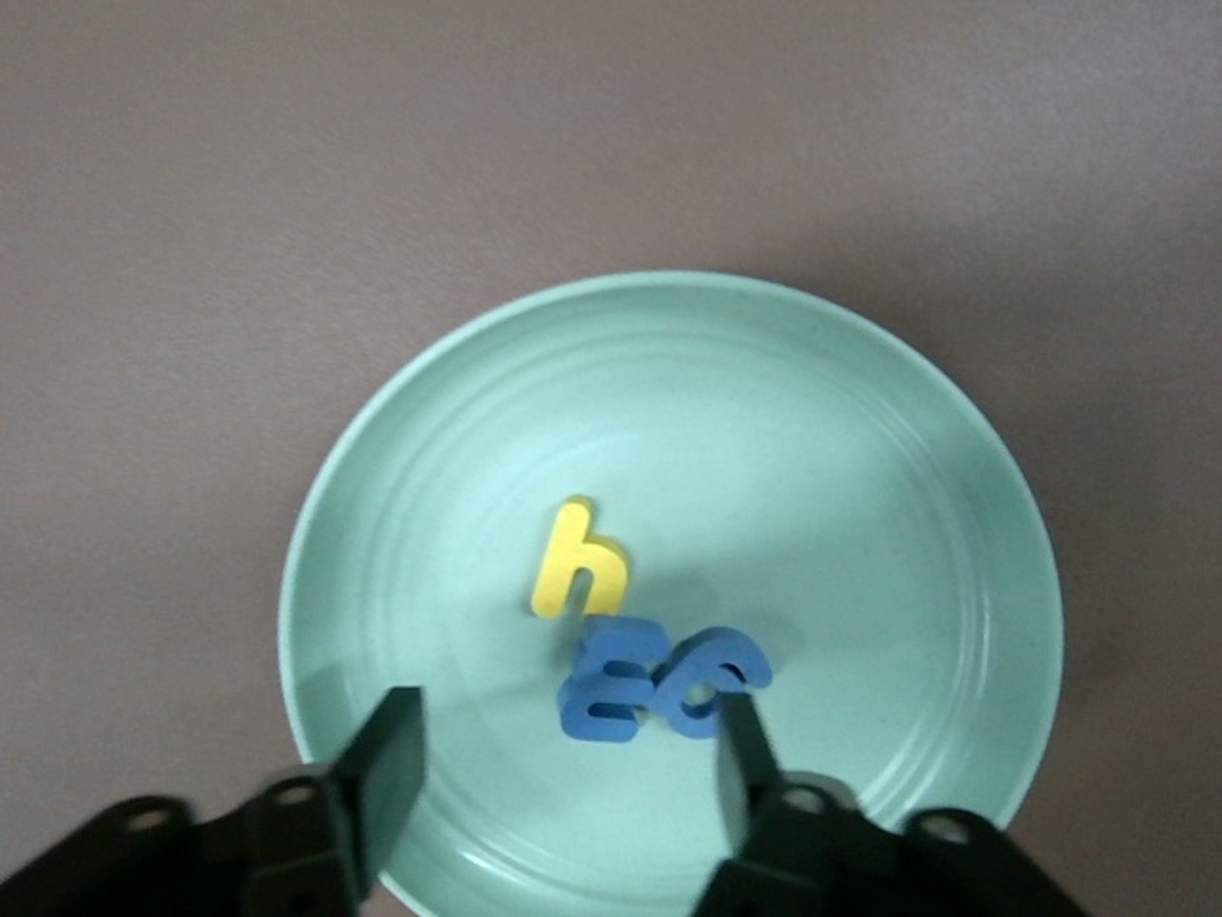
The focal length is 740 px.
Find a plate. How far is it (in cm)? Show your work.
Pixel: (799, 488)
Edge pixels: (285, 696), (1025, 485)
Apparent size = sqrt((1025 - 285)**2 + (696 - 485)**2) = 769 px
Real size ~ 19.4 cm
Depth = focal length * real size / apparent size = 740 * 19.4 / 769 = 18.7 cm
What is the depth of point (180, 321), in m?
0.20
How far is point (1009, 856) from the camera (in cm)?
9.9
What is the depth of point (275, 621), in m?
0.22
